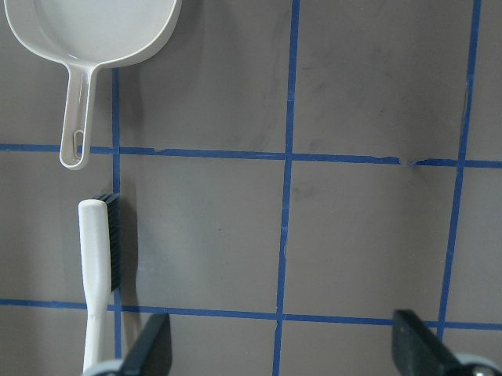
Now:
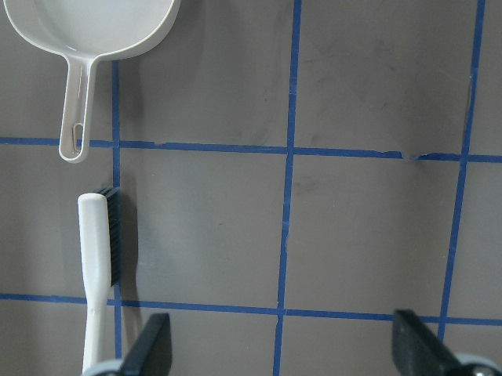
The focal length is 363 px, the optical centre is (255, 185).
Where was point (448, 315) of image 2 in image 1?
[446, 319]
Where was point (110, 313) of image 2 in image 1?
[110, 319]
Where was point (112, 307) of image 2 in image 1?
[112, 313]
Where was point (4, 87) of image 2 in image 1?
[5, 94]
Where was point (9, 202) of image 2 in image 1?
[10, 208]
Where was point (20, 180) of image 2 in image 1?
[20, 186]
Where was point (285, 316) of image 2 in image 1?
[284, 321]
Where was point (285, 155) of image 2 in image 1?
[283, 161]
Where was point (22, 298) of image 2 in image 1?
[22, 303]
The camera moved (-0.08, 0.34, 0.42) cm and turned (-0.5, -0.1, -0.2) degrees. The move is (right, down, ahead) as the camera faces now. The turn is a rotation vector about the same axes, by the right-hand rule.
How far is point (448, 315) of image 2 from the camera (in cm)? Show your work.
In image 1: (446, 319)
Lens distortion: small
Without the rotation = (446, 319) rotated by (0.5, 0.1, 0.2) degrees = (446, 316)
Parallax in x = 446 − 448 = -2 px, too small to triangulate
Depth ≈ 52.8 cm
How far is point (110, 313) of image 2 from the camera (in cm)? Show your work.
In image 1: (110, 319)
Lens distortion: small
Without the rotation = (110, 319) rotated by (0.5, 0.1, 0.2) degrees = (111, 315)
Parallax in y = 315 − 313 = 2 px, too small to triangulate
Depth ≈ 54.8 cm
